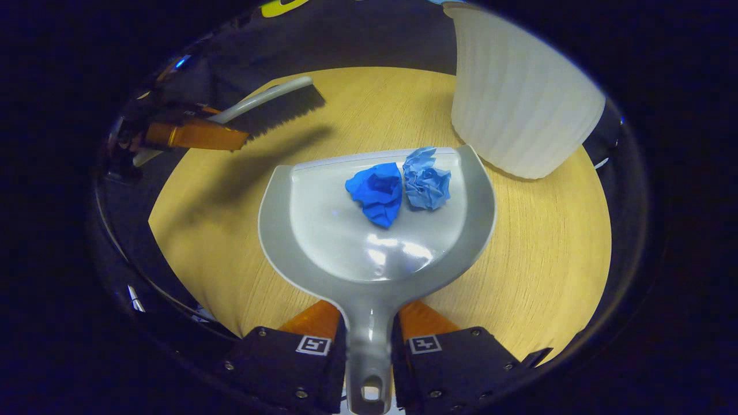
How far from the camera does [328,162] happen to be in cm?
18.2

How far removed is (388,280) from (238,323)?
0.181 m

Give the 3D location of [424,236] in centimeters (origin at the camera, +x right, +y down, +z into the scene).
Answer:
(4.5, 2.3, 14.9)

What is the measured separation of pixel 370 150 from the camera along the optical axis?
0.197 m

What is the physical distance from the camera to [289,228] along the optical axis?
16.4cm

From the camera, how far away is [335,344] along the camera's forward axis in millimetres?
69

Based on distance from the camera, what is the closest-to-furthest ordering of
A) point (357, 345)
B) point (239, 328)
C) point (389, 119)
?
point (357, 345), point (239, 328), point (389, 119)

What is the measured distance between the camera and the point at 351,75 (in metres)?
0.309

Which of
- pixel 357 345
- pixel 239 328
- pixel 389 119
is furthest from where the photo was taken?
pixel 389 119

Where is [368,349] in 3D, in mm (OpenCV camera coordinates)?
(-1, 94, 82)

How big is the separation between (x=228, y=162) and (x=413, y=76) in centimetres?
40.7

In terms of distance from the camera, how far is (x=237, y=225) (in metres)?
0.178

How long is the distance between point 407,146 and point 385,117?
71mm

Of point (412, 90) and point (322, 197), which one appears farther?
point (412, 90)

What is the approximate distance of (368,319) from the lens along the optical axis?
0.333 feet

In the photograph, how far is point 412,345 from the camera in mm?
62

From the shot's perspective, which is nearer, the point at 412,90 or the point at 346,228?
the point at 346,228

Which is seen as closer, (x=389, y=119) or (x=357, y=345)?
(x=357, y=345)

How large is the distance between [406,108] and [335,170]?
0.159m

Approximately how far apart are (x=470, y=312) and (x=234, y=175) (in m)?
0.340

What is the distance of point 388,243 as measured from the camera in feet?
0.498

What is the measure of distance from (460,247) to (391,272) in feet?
0.198

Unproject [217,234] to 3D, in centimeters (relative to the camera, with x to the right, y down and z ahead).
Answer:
(-19.7, 3.2, 17.5)
